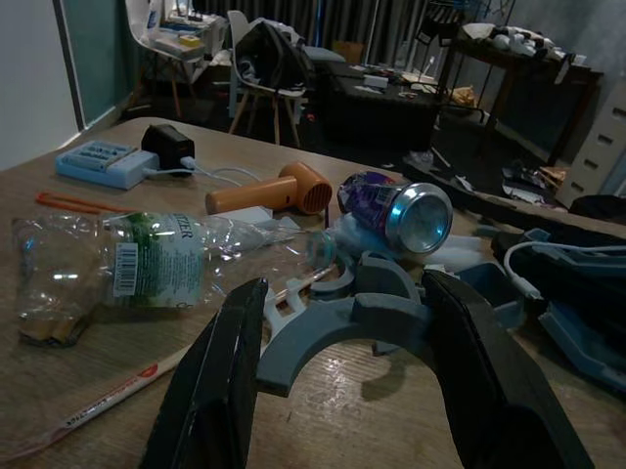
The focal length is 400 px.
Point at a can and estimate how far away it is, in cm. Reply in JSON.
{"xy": [409, 214], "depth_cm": 30.7}
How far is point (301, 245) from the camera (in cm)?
34.3
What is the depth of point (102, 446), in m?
0.193
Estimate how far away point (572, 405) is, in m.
0.254
